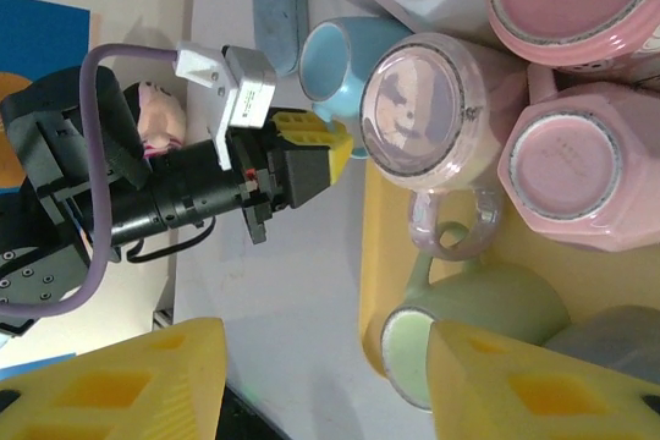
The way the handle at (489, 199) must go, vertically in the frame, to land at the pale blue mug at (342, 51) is up.
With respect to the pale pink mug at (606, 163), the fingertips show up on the left side of the frame.
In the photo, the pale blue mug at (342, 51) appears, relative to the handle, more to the left.
